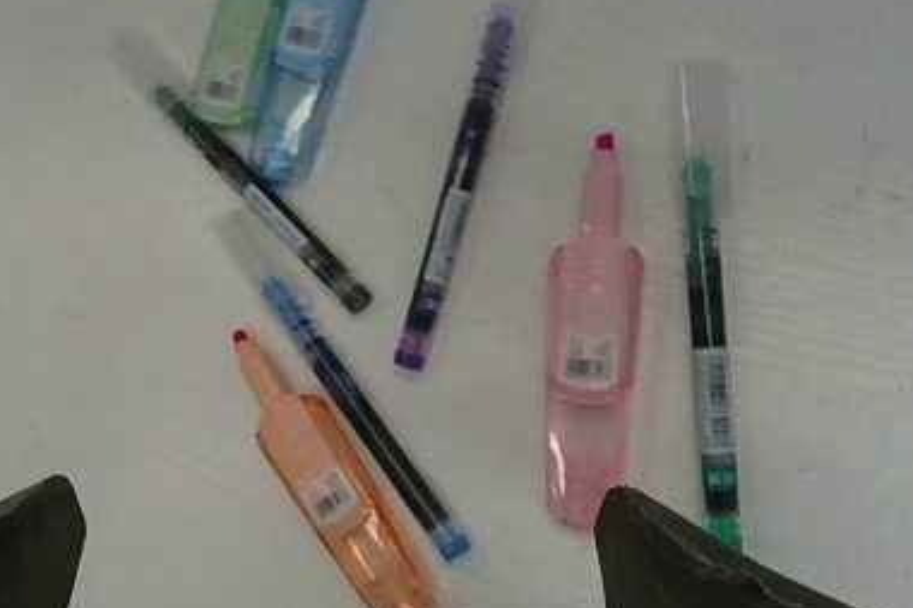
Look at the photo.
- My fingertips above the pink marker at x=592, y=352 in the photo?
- No.
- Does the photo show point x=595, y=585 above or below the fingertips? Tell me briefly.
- In the photo, point x=595, y=585 is below the fingertips.
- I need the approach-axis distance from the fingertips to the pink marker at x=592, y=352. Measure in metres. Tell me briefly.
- 0.10 meters forward.
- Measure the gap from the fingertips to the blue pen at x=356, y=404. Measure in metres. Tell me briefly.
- roughly 0.16 meters
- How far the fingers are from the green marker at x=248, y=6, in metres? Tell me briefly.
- 0.23 meters in a straight line.
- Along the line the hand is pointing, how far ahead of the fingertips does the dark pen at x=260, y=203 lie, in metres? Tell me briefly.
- Approx. 0.17 meters.
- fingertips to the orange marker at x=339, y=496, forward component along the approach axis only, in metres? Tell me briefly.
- 0.09 meters ahead.
